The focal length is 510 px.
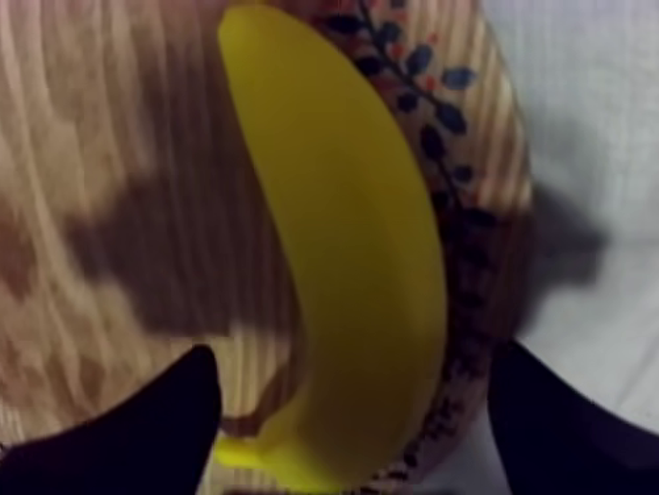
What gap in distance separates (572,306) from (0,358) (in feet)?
0.732

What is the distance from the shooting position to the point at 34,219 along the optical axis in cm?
14.8

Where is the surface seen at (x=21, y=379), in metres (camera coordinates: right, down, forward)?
(-0.134, 0.056, 0.186)

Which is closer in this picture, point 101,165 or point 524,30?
point 524,30

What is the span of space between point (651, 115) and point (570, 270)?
0.175ft

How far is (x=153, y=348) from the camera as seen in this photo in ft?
0.548

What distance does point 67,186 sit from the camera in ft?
0.462

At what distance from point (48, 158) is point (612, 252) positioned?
174 millimetres

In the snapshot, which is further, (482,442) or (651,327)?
(482,442)

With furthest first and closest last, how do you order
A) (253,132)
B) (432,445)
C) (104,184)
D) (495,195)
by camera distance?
1. (432,445)
2. (104,184)
3. (495,195)
4. (253,132)

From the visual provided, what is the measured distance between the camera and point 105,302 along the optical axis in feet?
0.524

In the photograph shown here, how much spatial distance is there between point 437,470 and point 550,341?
75 mm

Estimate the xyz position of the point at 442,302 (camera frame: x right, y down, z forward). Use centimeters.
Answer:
(2.4, 1.2, 10.8)

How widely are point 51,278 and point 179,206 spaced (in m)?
0.061

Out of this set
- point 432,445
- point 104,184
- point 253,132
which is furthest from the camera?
point 432,445

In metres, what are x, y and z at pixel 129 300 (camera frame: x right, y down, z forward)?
(-0.066, 0.017, 0.158)

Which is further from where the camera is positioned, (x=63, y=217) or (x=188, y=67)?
(x=63, y=217)

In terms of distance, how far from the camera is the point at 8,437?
0.666 feet

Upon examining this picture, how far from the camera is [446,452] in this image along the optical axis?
161 millimetres

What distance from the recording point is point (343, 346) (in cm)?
11.0

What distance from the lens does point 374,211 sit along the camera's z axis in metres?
0.096

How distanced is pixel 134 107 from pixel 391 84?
0.069 m

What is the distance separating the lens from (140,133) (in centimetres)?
13.1
